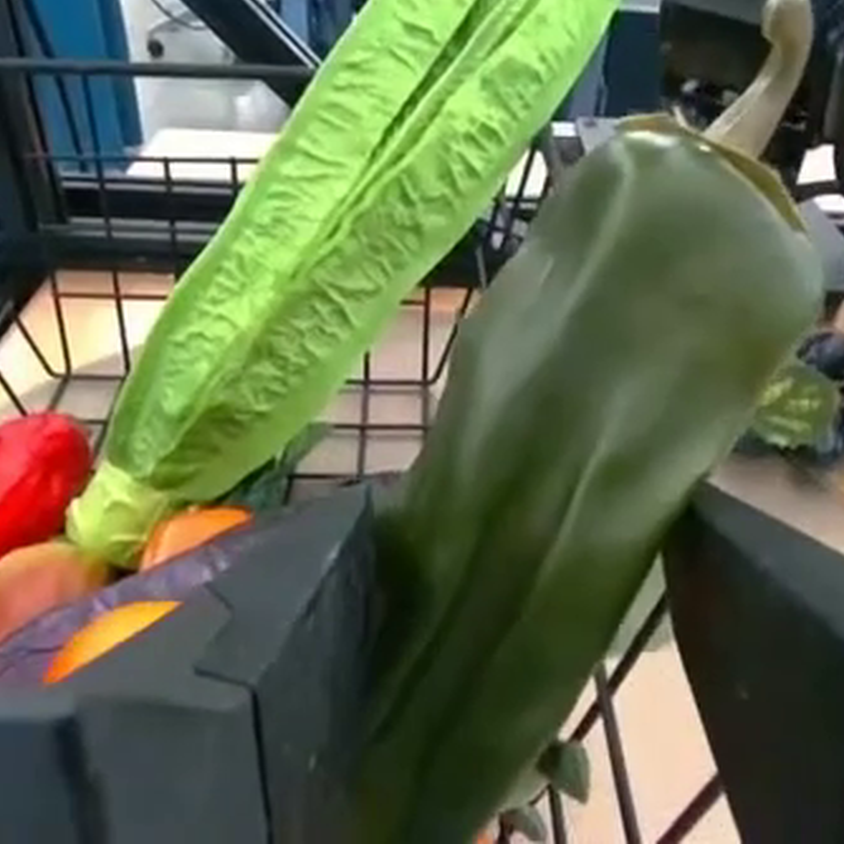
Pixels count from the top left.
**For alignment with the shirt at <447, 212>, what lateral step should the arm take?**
I can't tell, because I don't see any shirt.

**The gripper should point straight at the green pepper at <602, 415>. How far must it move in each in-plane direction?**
Right by 0.7 cm, up by 2.1 cm

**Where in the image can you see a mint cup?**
I don't see a mint cup.

